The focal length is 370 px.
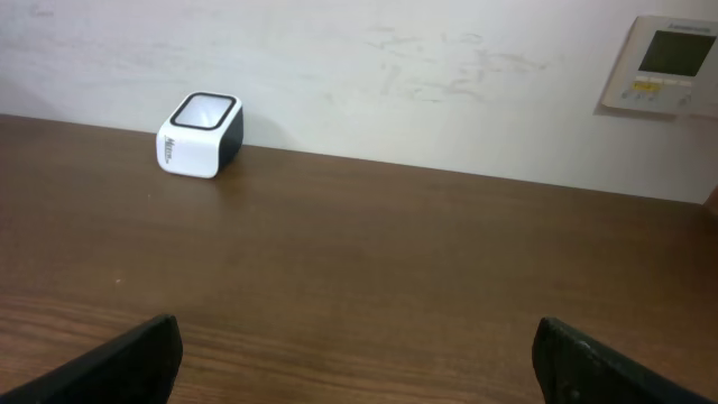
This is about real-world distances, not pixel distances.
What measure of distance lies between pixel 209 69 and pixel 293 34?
0.494 ft

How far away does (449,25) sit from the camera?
20.37 inches

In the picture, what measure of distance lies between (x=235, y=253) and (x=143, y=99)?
40.0cm

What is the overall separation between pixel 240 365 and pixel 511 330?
235mm

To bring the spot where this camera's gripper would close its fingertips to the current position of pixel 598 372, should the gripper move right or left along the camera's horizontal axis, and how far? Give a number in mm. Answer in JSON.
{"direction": "right", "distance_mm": 47}

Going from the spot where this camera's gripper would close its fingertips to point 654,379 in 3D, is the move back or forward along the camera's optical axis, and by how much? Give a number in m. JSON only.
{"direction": "back", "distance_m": 0.032}

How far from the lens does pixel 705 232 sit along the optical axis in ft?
1.757

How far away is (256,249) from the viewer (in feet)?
1.283

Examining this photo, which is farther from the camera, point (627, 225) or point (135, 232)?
point (627, 225)

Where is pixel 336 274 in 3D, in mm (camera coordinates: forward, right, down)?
(370, -20, 75)

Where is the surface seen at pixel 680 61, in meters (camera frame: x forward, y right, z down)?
(0.504, 0.454, -0.195)

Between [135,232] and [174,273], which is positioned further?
[135,232]

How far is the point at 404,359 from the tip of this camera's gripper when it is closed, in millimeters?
221

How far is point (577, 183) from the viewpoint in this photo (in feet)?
2.029

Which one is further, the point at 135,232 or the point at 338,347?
the point at 135,232

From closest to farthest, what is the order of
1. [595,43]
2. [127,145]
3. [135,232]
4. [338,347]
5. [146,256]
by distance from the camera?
[338,347] → [146,256] → [135,232] → [595,43] → [127,145]

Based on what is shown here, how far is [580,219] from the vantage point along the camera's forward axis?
0.528 meters

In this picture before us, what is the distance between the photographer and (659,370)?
30.9 centimetres

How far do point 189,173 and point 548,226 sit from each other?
0.506m

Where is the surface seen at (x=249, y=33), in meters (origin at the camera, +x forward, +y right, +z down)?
(0.547, -0.160, -0.253)

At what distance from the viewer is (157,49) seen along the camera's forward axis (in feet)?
1.876

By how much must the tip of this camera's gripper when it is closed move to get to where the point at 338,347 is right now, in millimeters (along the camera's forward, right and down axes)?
(200, -14, 84)

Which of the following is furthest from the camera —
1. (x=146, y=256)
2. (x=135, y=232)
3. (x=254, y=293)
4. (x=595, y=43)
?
(x=595, y=43)

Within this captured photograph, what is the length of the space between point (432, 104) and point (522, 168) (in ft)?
0.630

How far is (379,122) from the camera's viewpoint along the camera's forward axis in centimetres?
59.8

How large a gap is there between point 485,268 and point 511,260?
0.041 m

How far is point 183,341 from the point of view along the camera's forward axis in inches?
11.17
